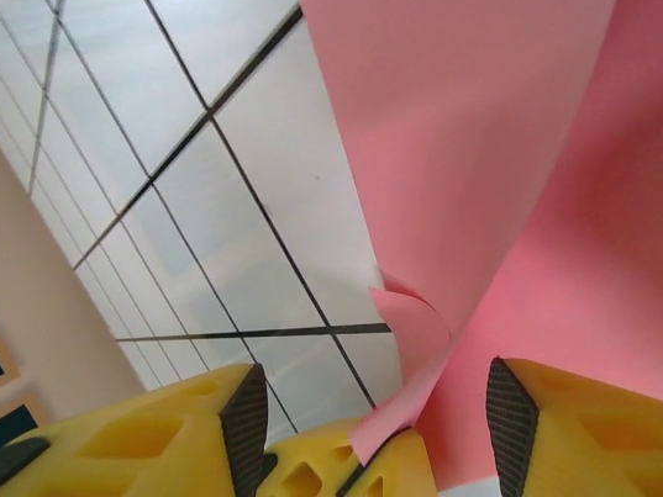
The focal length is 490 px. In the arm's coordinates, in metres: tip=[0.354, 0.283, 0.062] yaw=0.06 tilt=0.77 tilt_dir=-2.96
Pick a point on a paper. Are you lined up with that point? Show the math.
Paper: at (458, 19)
Where the gripper would land if it went straight down: (507, 268)
Gap right in the image ≈ -0.019 m
Gap up in the image ≈ 0.057 m
Image right, in the arm's axes = (cos(yaw), sin(yaw)) = (cos(0.06), sin(0.06)) = (0.998, 0.060)
Image up, in the arm's axes = (-sin(yaw), cos(yaw)) = (-0.060, 0.998)
Move = gap right * image right + gap up * image up = -0.019 * (0.998, 0.060) + 0.057 * (-0.060, 0.998) = (-0.022, 0.056) m
New position = tip + move = (0.354, 0.283) + (-0.022, 0.056) = (0.332, 0.339) m
Distance to move = sqrt((-0.022)^2 + 0.056^2) = 0.060 m
Lined up (within 0.02 m)? 0.060 >= 0.02, so no
